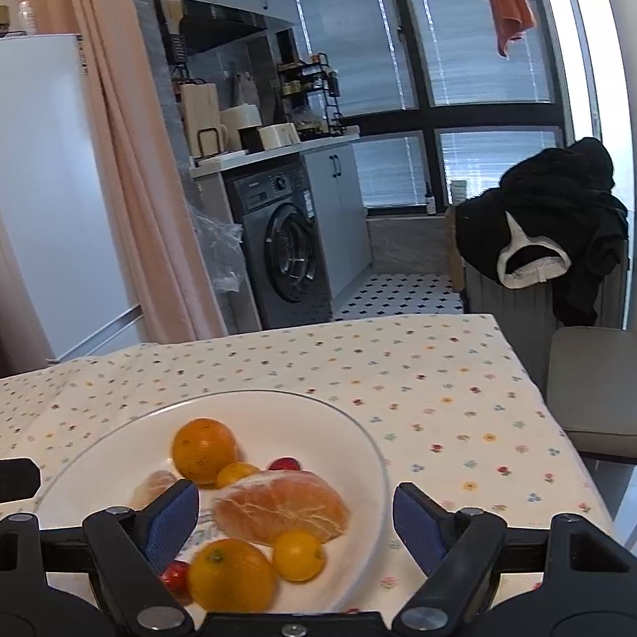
Q1. Distance from camera: which is greater, the small round fruit at (299, 558) or the white plate?
A1. white plate

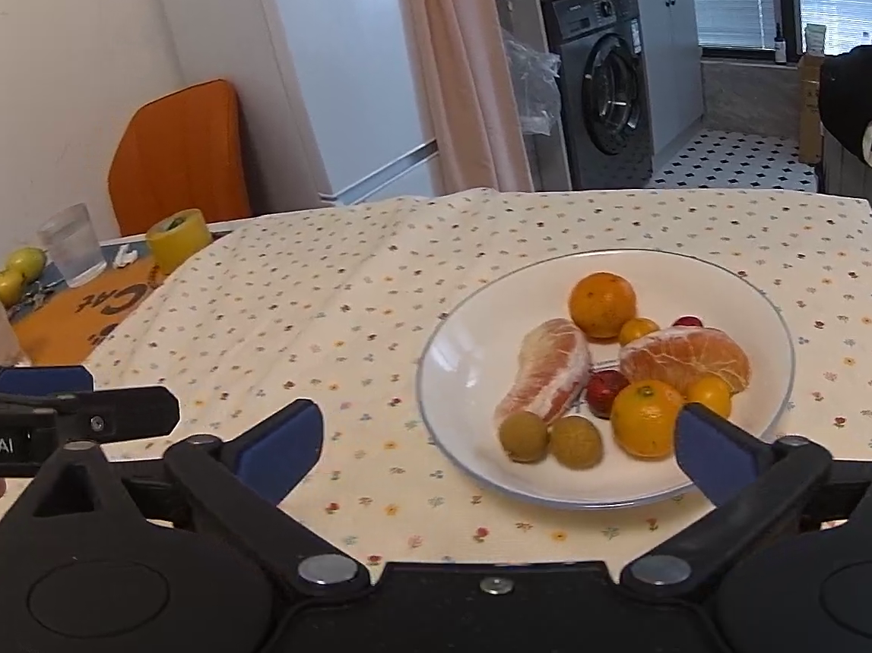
Q2. Distance from camera: which is greater, the peeled tangerine at (676, 357) or the white plate?
A2. white plate

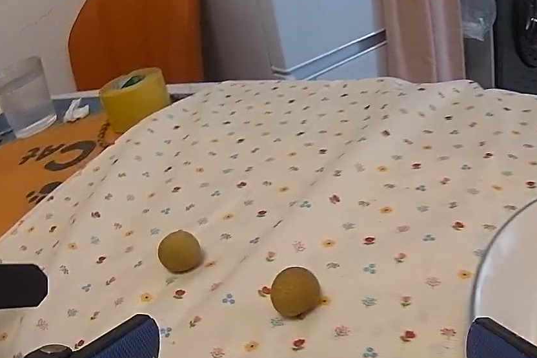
Q3. Distance from camera: which is greater, the small round fruit at (180, 254) or the yellow tape roll?
A3. yellow tape roll

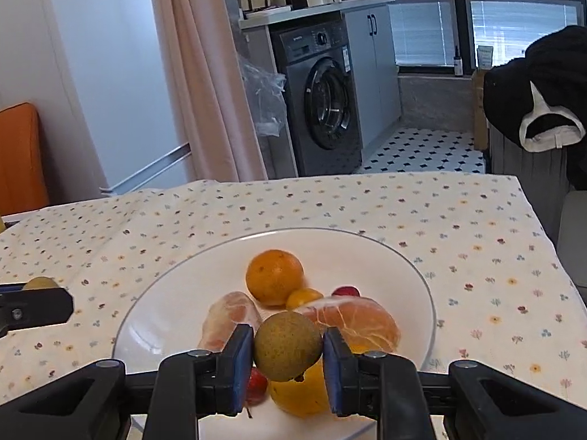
Q4. Distance from camera: which is greater, the white plate or the green-yellow fruit at (286, 341)?
A4. white plate

